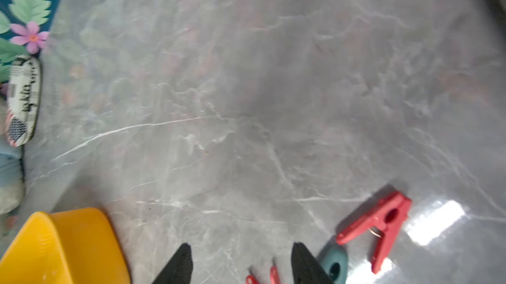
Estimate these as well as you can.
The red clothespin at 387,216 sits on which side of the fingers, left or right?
Right

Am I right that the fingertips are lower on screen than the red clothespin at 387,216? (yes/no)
Yes

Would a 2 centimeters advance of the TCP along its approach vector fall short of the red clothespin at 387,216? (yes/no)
Yes

